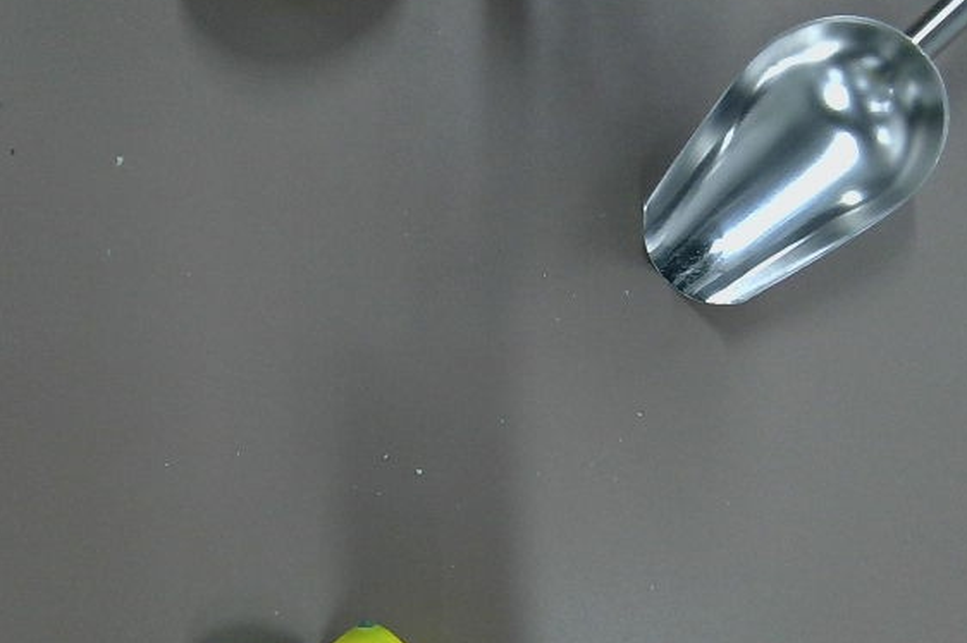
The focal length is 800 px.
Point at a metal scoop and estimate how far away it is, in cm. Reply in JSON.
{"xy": [823, 136], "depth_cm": 38.1}
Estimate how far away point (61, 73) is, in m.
0.465
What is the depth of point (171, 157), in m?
0.453
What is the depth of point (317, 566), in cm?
42.5
